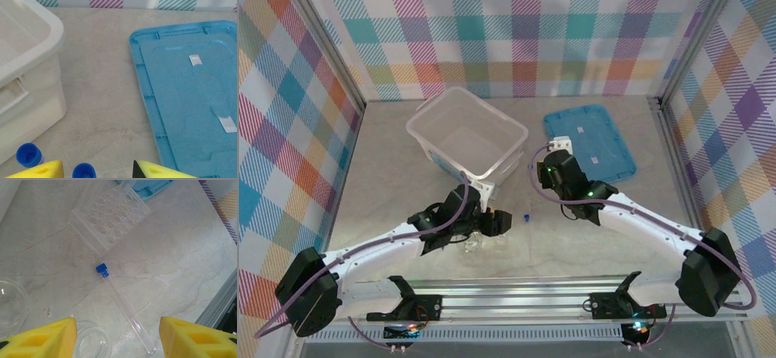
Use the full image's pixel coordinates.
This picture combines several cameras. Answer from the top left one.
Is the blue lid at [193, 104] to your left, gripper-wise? no
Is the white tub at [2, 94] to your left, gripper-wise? yes
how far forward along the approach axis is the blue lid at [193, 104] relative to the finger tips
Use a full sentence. The gripper's remaining advance to be level with the blue lid at [193, 104] is 21.3 cm.
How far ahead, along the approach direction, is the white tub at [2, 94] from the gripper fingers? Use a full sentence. Along the tool axis, the white tub at [2, 94] sits beyond the tool tip by 8.5 cm.
